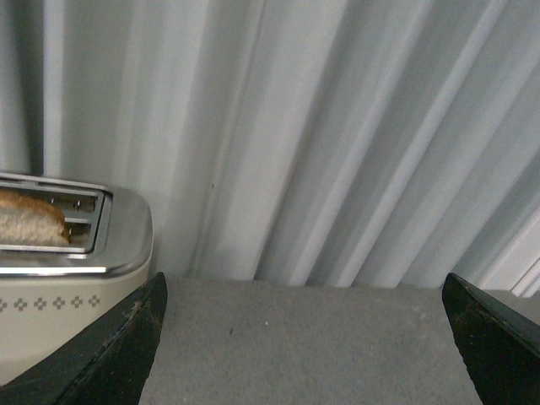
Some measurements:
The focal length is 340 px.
> The bread seen at <30, 223> would end up on which side, right or left, if the picture were turned through 360°?
Left
> For a grab at the centre of this view, which way should the robot correct to get the bread seen at <30, 223>, right or left?
Left
